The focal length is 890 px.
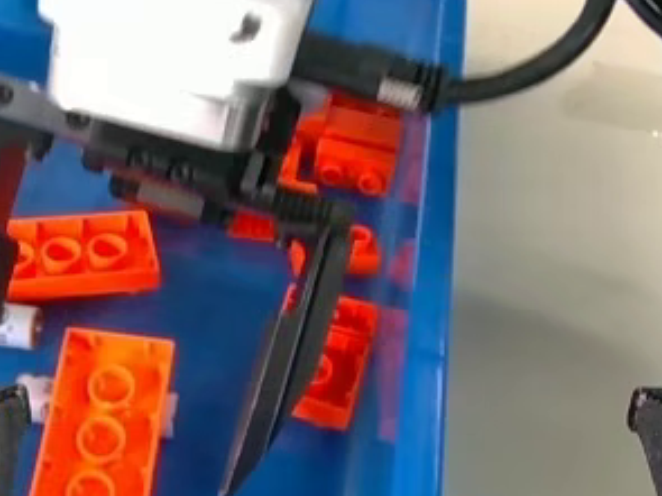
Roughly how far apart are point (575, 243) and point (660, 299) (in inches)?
1.49

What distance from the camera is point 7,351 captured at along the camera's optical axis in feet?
0.81

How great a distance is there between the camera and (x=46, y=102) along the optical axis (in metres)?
0.20

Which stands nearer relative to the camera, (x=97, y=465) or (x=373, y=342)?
(x=97, y=465)

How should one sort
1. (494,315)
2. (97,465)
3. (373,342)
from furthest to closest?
(494,315) → (373,342) → (97,465)

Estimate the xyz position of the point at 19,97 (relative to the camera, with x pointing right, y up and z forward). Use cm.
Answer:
(-7.2, 3.5, 20.4)

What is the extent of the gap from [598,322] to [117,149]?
0.19m

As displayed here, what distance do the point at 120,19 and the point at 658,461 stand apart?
4.32 inches

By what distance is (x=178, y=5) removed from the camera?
15.1cm

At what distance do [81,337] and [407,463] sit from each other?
3.74 inches

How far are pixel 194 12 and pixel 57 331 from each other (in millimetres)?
138

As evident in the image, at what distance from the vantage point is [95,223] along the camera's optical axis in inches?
11.06

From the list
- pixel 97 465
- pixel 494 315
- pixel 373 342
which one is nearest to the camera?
pixel 97 465

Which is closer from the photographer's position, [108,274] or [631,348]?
[108,274]

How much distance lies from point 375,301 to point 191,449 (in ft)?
0.27

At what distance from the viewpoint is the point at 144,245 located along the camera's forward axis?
11.06 inches

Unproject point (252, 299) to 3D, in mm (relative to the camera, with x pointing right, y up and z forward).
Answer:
(-25, -17, 281)

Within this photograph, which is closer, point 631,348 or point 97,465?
point 97,465

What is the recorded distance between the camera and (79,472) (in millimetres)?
207

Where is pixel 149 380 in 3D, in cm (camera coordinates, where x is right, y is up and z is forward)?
(-4.7, -3.5, 22.4)

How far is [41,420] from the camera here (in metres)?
0.23

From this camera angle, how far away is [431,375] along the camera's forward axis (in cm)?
20.3

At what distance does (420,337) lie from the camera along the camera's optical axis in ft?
0.69
